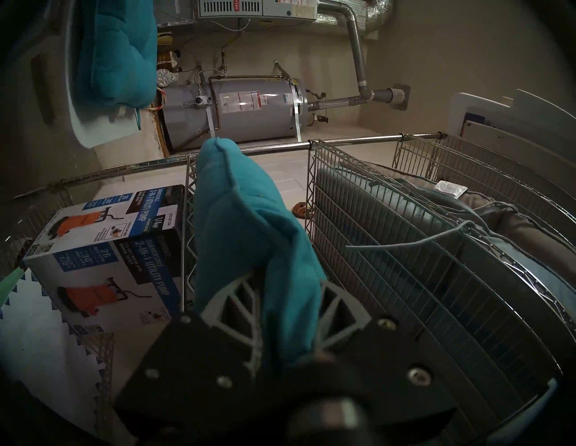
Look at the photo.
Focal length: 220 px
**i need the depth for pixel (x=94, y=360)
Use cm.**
37.6 cm.

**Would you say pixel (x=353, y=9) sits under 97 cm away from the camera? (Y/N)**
N.

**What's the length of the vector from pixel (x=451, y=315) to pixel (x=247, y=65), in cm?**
278.6 cm.

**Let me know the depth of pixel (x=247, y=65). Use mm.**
2276 mm.

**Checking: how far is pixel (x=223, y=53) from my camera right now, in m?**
2.076 m.

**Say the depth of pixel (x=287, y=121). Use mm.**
2267 mm.

